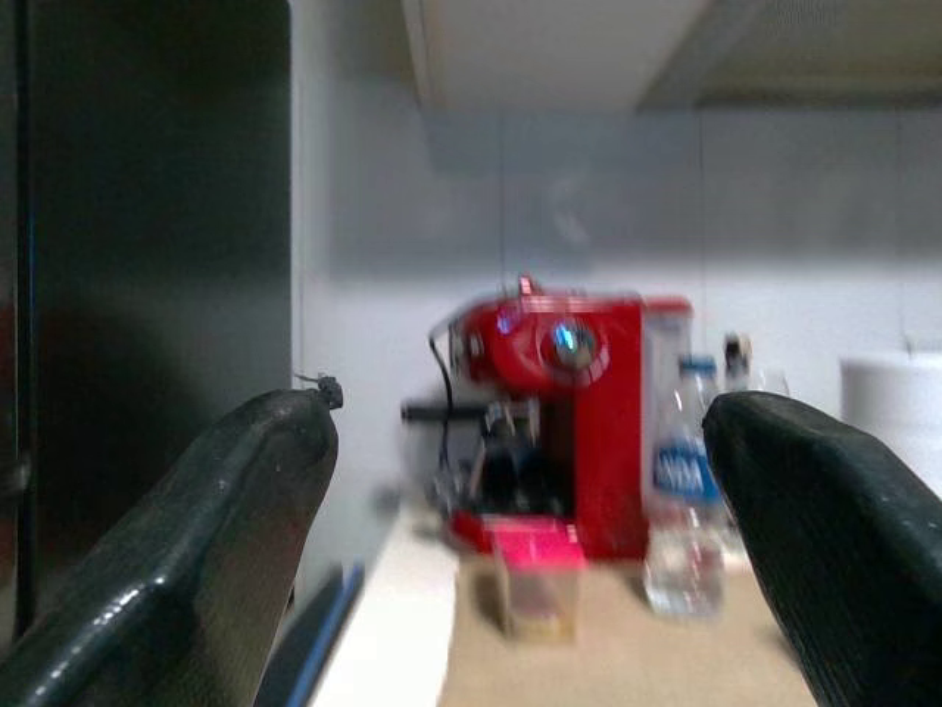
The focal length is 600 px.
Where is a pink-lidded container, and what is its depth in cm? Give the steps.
Position in the image: (540, 563)
Edges: (501, 586), (578, 583)
Size in the image = sqrt((578 - 501)^2 + (586 - 583)^2) = 77 px
Real size ≈ 5.4 cm
Distance = focal length * real size / size in the image = 600 * 5.4 / 77 = 42.1 cm
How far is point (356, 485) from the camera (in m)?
0.780
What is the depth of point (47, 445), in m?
0.330
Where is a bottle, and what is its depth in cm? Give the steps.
Position in the image: (685, 504)
Edges: (682, 616), (688, 355)
Size in the image = sqrt((688 - 682)^2 + (616 - 355)^2) = 261 px
Real size ≈ 19.8 cm
Distance = focal length * real size / size in the image = 600 * 19.8 / 261 = 45.5 cm
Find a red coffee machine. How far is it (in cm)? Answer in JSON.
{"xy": [593, 357], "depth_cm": 57.2}
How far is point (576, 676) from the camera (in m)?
0.401
